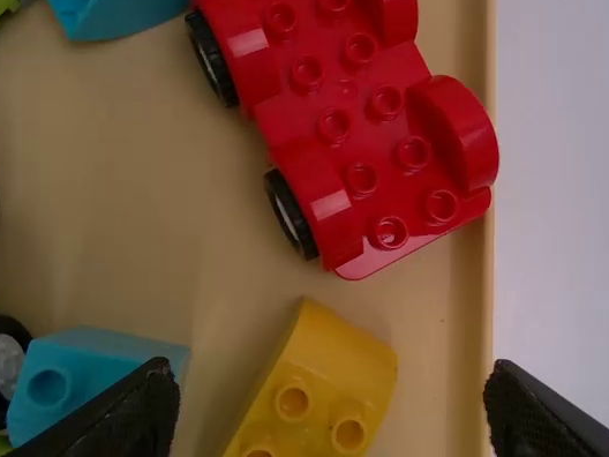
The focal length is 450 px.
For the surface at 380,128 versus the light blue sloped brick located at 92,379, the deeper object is the surface at 380,128.
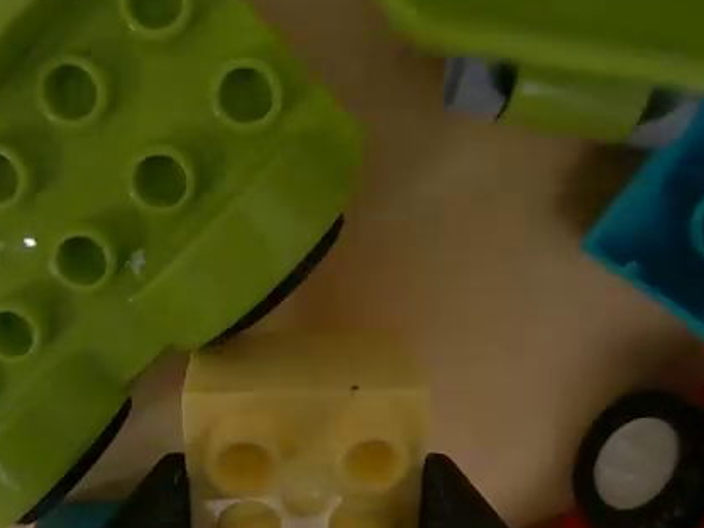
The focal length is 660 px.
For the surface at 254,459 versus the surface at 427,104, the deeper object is the surface at 427,104.
